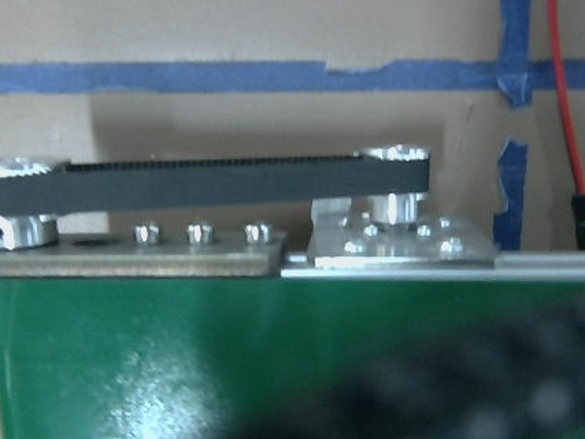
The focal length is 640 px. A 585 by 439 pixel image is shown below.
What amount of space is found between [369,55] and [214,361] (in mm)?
113

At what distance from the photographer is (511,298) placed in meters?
0.15

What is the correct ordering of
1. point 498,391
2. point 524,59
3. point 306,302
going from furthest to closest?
1. point 524,59
2. point 306,302
3. point 498,391

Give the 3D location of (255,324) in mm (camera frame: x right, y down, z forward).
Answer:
(-9, 26, 158)

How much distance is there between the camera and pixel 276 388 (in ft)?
0.53

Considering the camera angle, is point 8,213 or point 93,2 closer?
point 8,213

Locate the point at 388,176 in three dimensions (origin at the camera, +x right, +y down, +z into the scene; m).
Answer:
(0.027, -0.012, 0.179)

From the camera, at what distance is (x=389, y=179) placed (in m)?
0.18

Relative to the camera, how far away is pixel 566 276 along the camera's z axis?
149 mm

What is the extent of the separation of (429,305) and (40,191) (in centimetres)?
10.0

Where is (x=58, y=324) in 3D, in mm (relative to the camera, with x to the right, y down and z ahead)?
(-59, 26, 162)

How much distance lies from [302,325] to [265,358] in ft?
0.04

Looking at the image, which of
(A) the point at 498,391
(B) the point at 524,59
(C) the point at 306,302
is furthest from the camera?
(B) the point at 524,59

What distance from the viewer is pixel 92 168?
0.556 ft

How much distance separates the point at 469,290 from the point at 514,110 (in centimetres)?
8.7

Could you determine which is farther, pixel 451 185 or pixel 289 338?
pixel 451 185

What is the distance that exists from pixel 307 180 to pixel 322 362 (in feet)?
0.16

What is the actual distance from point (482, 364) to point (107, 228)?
0.483ft

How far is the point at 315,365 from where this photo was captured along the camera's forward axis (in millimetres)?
159

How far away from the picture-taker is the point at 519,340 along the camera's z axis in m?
0.14

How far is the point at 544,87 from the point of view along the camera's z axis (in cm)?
20.9

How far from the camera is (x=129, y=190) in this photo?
0.540ft

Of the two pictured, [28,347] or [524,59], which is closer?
[28,347]
